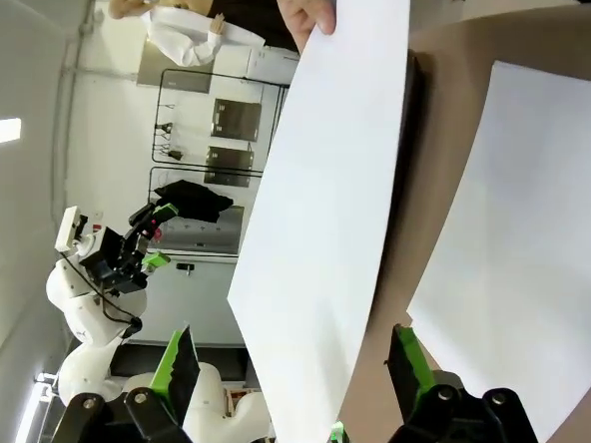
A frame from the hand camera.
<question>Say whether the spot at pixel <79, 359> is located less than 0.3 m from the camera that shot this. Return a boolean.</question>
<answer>false</answer>
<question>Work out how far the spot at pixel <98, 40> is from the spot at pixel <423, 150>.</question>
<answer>4.29 m</answer>
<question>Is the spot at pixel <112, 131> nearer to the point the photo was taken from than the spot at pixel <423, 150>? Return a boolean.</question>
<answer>false</answer>
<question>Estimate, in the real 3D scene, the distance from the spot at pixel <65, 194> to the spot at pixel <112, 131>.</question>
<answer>1.00 m</answer>
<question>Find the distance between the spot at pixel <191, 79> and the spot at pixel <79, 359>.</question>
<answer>3.69 m</answer>
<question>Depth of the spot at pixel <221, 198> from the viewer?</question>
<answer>4.18 m</answer>
